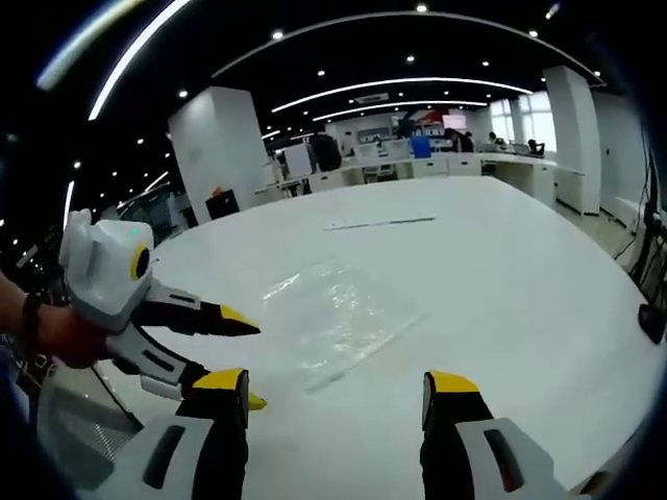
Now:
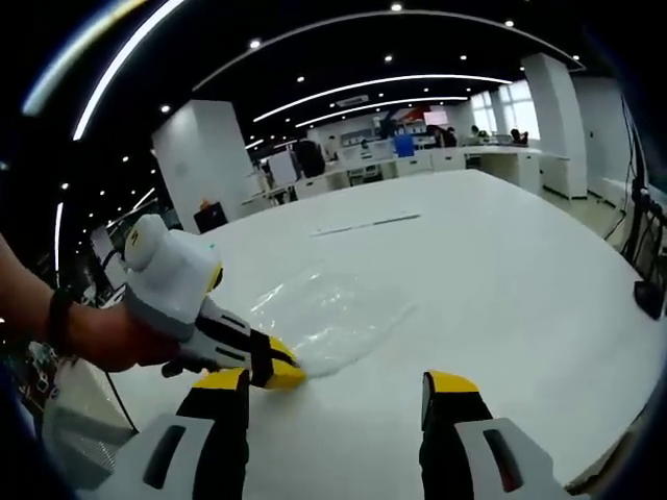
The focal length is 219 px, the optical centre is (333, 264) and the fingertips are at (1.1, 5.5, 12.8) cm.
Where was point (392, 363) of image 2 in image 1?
[399, 366]
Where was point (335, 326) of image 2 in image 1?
[344, 324]
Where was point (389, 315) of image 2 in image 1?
[398, 317]
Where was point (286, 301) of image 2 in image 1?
[300, 291]
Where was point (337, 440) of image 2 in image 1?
[338, 444]
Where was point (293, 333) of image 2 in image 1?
[303, 328]
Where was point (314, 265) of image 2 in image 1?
[327, 259]
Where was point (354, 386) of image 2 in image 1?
[360, 389]
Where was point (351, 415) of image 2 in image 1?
[355, 419]
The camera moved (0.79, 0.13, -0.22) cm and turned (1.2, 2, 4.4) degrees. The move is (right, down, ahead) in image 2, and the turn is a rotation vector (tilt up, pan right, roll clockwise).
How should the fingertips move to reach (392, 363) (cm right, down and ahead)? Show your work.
In image 1: (399, 366)
Lens distortion: too large to triangulate
Estimated depth: about 19.1 cm
Right of the camera: about 5.7 cm
Down from the camera: about 9.5 cm
From the fingertips = (right, down, depth) - fingertips = (5.7, 9.5, 19.1) - (1.1, 5.5, 12.8) = (4.6, 4.0, 6.3) cm
Is that point where the fingertips would close? no
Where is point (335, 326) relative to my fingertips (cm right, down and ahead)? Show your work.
In image 1: (344, 324)
Lens distortion: small
Without the rotation = (344, 324) rotated by (-1.2, -2, -4.4) degrees = (341, 328)
Disparity in x = 341 - 335 = 6 px, too small to triangulate
Estimated depth: about 25.3 cm
Right of the camera: about 0.2 cm
Down from the camera: about 7.4 cm
From the fingertips = (right, down, depth) - fingertips = (0.2, 7.4, 25.3) - (1.1, 5.5, 12.8) = (-0.9, 1.9, 12.5) cm
Is that point where the fingertips would close? no
